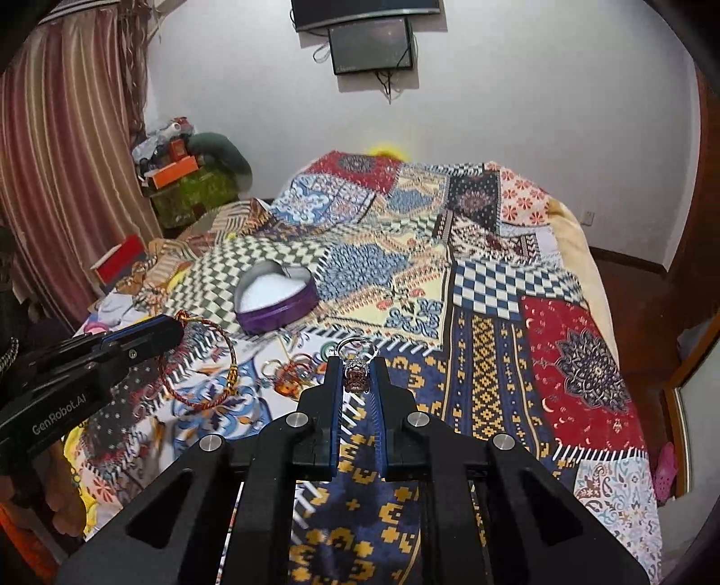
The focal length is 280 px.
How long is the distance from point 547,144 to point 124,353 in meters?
1.641

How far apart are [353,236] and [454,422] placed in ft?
1.040

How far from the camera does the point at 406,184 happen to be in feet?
2.298

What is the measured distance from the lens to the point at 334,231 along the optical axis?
0.519m

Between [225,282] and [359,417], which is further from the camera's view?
[225,282]

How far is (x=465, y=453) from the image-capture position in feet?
0.198

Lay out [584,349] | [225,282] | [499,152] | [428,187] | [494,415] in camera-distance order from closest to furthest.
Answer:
[494,415]
[584,349]
[225,282]
[428,187]
[499,152]

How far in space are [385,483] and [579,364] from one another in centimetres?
23.9

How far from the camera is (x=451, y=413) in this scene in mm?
181

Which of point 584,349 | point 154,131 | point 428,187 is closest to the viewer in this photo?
point 584,349

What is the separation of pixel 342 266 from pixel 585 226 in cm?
165.7

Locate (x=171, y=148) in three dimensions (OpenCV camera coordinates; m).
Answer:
(-1.011, -0.843, 1.162)

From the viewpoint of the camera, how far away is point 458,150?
1212 mm

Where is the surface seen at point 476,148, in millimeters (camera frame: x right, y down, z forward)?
(642, -760, 1169)

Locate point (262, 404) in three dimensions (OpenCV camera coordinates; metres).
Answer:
(-0.067, 0.081, 0.193)

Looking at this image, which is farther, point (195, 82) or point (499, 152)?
point (195, 82)

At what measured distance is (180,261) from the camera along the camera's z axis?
84.7 cm

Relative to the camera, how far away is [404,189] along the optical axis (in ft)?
2.259

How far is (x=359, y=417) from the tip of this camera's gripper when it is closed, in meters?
0.071

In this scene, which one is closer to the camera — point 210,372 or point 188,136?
point 210,372

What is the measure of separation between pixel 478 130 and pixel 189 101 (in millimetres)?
1862

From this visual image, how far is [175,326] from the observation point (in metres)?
0.142

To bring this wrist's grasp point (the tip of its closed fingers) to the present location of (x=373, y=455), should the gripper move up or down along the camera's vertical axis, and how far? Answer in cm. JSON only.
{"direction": "down", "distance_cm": 6.0}

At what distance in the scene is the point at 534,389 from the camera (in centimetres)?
19.4

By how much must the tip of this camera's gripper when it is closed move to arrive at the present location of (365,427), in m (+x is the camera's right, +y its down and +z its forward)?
(0.009, 0.051, 0.044)

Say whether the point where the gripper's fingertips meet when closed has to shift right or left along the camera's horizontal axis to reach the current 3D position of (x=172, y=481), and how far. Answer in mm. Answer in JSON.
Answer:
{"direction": "left", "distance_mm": 44}

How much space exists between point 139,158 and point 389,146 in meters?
1.629
